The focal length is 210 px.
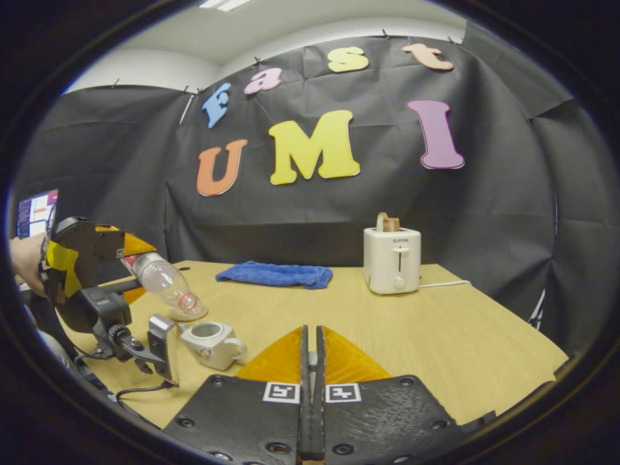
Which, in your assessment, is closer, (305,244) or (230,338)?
(230,338)

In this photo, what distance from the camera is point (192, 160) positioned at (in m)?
0.99

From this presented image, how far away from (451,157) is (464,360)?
0.61 metres

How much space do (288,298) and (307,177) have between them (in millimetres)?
485

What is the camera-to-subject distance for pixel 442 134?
48.5cm

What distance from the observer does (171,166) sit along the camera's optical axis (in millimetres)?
1036

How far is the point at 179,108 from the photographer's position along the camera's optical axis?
3.362 feet

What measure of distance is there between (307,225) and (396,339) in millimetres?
535

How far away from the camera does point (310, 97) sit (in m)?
0.71

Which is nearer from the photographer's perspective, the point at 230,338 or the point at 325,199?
the point at 230,338

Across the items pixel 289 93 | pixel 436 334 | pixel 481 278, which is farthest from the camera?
pixel 289 93

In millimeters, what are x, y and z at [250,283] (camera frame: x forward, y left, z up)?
(589, 180, -176)

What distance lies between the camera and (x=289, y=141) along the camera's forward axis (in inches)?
29.63

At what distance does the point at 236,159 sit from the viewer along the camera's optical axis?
0.86 meters

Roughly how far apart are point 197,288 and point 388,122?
2.850 feet

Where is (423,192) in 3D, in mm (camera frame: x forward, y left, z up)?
(559, -353, 145)

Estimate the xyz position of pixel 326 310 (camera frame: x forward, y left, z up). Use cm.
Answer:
(38.9, -3.3, -17.9)

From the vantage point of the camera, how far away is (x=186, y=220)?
0.99m

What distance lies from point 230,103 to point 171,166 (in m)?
0.58

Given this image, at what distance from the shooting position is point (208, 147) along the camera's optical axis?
95.1cm

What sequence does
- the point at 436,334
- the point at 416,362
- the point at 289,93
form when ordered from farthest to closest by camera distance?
the point at 289,93 > the point at 436,334 > the point at 416,362

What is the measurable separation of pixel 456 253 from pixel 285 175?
69.0 centimetres

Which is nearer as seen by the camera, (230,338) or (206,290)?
(230,338)
